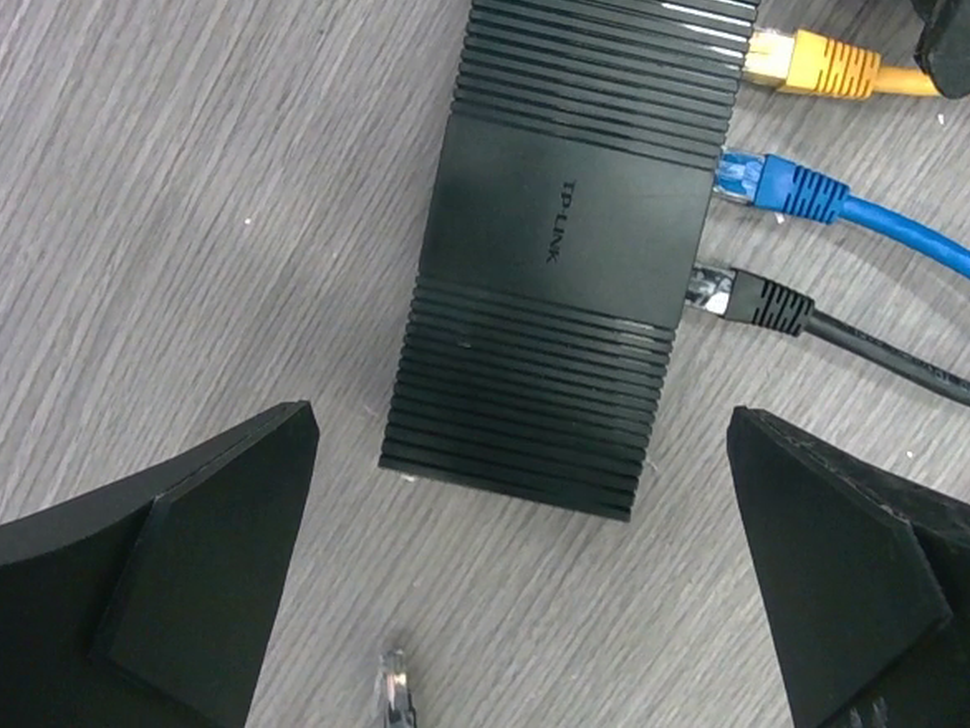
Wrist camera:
Query: How far should the end effector advance along its axis to be level with the adapter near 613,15? No need to be exact.
Result: 8 cm from the fingertips.
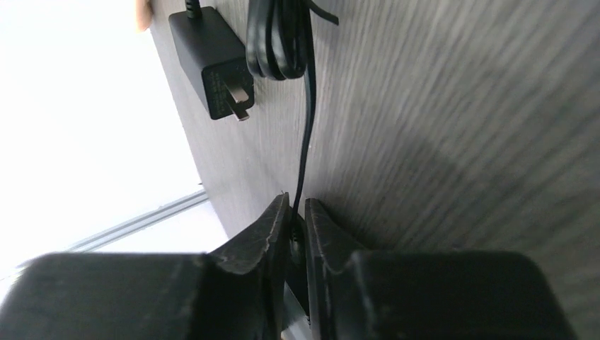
Query: How far should the end effector advance along its axis to be level with the adapter? No need to be exact.
Result: 6 cm from the fingertips.
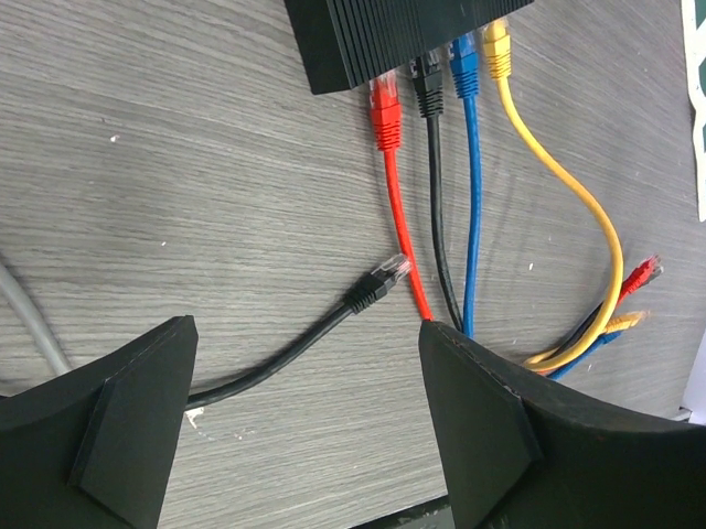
Query: How far should the end effector advance along its axis to be level with the yellow plug near 498,43? No need to be exact.
Result: 18 cm from the fingertips.
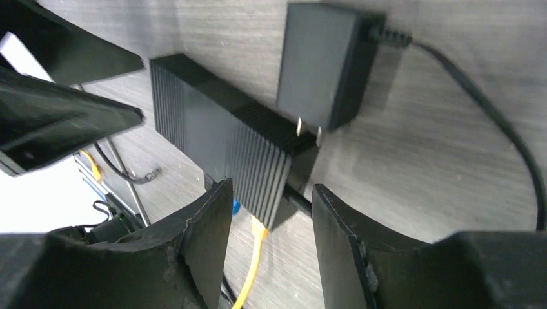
Query: How far should the end effector advance along its axis to be level with the adapter near 329,51? No need to be exact.
Result: 2 cm from the fingertips.
